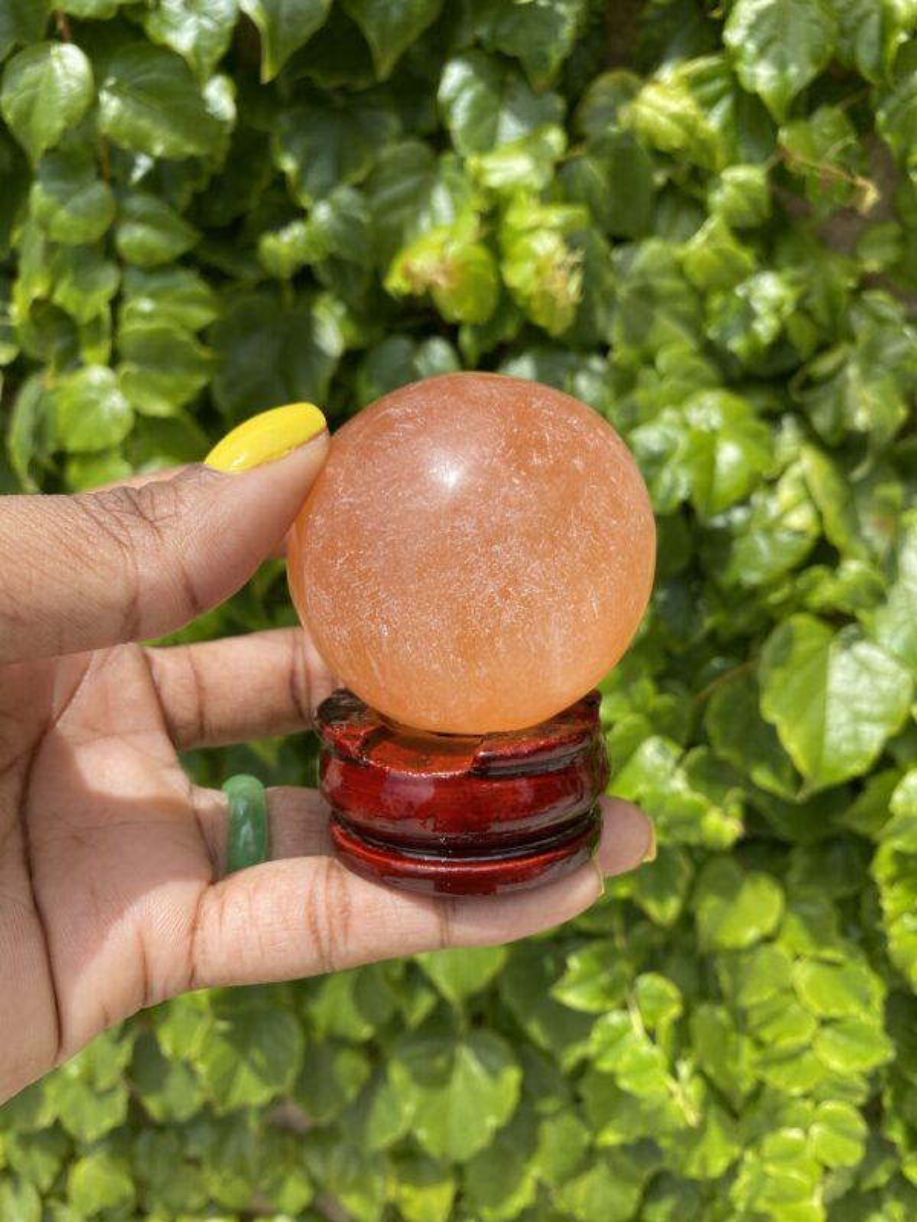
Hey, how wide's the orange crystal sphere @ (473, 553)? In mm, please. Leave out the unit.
57
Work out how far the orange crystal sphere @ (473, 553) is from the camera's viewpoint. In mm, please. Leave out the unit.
260
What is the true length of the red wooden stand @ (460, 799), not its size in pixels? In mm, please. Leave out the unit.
45
